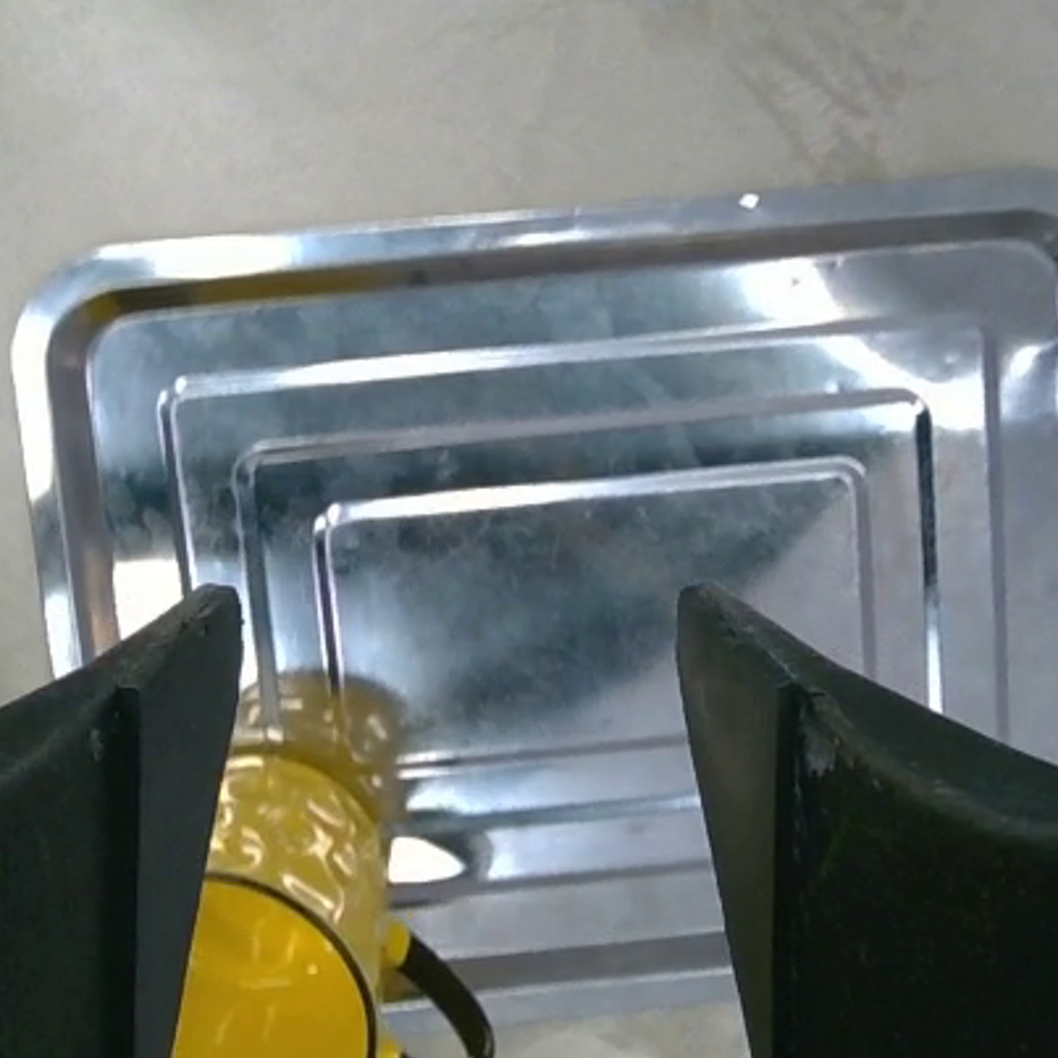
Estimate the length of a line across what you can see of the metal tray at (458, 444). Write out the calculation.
True span ≈ 26.1 cm
Edges: (567, 213), (630, 1006)
Apparent span = √((630 − 567)² + (1006 − 213)²) = 795 px
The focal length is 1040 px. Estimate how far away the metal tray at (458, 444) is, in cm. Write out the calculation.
Distance from the camera = focal length × true span / apparent span = 1040 × 26.1 / 795 = 34.1 cm
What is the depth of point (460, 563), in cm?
33.2
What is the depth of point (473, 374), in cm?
32.5
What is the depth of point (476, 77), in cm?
31.7
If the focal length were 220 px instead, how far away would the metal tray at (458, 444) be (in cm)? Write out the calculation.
Distance from the camera = focal length × true span / apparent span = 220 × 26.1 / 795 = 7.2 cm
